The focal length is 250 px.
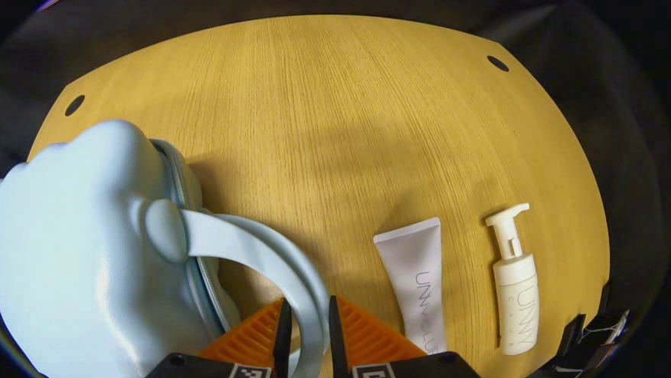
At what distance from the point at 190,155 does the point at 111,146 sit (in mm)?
129

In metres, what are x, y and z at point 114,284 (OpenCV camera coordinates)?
(-0.094, 0.045, 0.065)

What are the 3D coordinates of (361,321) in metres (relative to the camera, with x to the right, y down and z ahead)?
(0.015, 0.075, 0.106)

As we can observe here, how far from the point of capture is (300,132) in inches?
9.11

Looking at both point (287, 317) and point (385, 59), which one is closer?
point (287, 317)

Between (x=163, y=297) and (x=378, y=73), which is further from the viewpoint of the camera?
(x=378, y=73)

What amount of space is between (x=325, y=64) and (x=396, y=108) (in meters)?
0.117

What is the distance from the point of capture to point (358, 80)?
0.274 meters

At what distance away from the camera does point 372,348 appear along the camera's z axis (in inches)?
3.24

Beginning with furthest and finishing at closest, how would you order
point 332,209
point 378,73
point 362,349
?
point 378,73, point 332,209, point 362,349

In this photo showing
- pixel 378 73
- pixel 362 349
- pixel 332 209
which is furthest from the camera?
pixel 378 73

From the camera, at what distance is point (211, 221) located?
0.117 m

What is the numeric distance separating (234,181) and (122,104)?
259mm

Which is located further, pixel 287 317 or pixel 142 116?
pixel 142 116

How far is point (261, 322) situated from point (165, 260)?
6.1 centimetres

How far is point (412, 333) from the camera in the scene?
154mm

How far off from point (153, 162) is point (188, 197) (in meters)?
0.034

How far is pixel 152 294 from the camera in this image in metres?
0.080

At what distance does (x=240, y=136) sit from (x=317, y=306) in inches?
7.35

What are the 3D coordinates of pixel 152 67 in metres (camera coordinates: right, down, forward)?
(-0.290, -0.236, 0.271)

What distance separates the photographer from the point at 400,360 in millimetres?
66

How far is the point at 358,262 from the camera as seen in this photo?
0.187 m

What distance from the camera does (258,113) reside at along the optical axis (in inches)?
9.34
